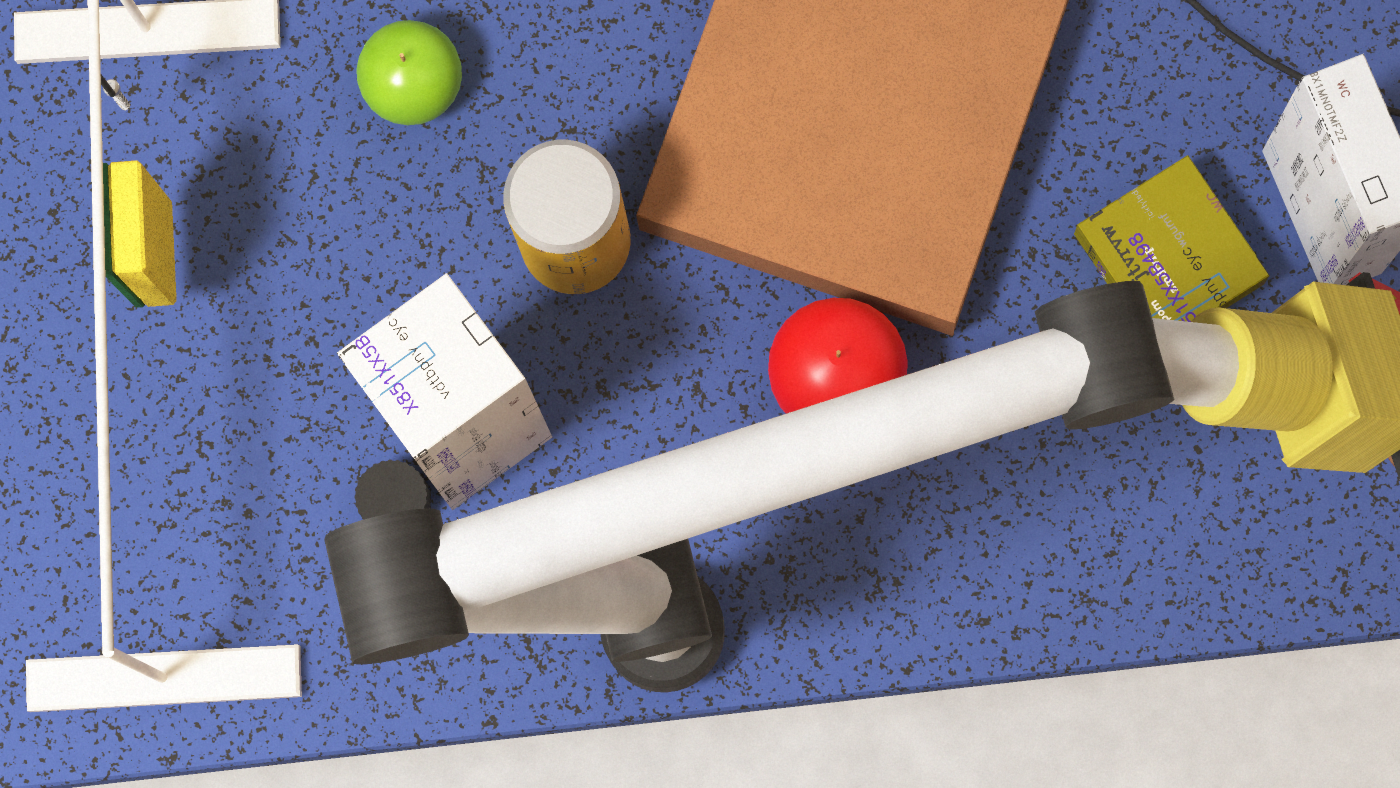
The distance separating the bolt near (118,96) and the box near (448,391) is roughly 0.3 m.
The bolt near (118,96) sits 2.0 m from the camera.
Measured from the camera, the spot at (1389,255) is 2.0 m away.
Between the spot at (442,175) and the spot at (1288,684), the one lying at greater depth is the spot at (1288,684).
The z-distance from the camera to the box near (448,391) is 1.8 m.
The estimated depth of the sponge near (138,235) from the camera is 1.9 m.
